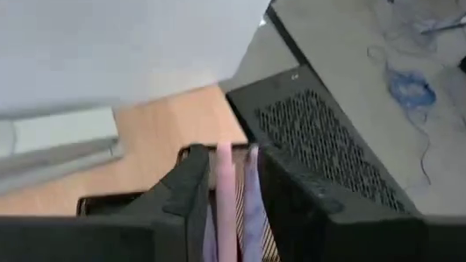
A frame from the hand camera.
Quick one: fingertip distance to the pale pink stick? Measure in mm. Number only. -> 6
